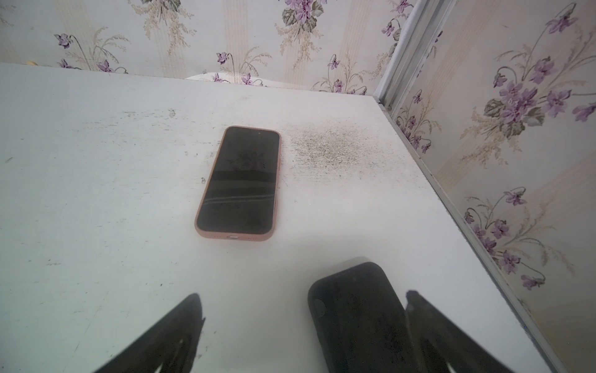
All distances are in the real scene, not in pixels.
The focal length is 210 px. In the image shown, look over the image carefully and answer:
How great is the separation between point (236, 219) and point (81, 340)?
0.406ft

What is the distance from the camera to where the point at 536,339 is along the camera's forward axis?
0.650 feet

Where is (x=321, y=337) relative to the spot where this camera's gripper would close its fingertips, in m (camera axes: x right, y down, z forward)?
(0.015, 0.057, 0.064)

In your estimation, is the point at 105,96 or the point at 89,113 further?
the point at 105,96

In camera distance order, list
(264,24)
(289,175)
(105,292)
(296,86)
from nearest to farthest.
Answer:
(105,292)
(289,175)
(264,24)
(296,86)

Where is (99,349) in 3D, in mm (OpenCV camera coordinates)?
(-132, 101, 137)

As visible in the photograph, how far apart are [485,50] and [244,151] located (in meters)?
0.369

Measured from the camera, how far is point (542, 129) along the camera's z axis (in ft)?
0.808

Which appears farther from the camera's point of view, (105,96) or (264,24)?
(264,24)

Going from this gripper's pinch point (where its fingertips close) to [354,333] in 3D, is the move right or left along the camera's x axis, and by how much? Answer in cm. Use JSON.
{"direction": "right", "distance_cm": 4.1}

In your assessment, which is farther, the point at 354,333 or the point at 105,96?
the point at 105,96

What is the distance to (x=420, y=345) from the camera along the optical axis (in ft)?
0.273

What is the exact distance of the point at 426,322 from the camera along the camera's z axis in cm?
7.9

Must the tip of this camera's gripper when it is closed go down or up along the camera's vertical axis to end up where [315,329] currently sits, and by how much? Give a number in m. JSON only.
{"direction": "down", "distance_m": 0.055}

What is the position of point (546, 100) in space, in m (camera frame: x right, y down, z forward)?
(0.287, -0.092, 0.243)

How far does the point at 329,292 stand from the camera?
0.579ft

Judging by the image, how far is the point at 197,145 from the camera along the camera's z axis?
26.6 centimetres

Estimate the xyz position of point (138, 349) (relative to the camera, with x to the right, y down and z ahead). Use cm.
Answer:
(-4.9, 4.6, 6.3)

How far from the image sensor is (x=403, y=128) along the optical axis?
1.510 feet

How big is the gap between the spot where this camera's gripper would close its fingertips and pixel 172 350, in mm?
51

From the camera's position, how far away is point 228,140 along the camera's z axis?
0.265 metres

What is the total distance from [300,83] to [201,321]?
430mm

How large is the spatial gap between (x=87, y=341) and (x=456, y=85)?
1.692 ft

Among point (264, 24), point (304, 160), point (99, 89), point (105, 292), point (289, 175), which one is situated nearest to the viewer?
point (105, 292)

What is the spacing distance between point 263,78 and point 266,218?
314 millimetres

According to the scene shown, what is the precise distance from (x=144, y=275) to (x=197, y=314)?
111 millimetres

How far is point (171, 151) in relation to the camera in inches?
9.92
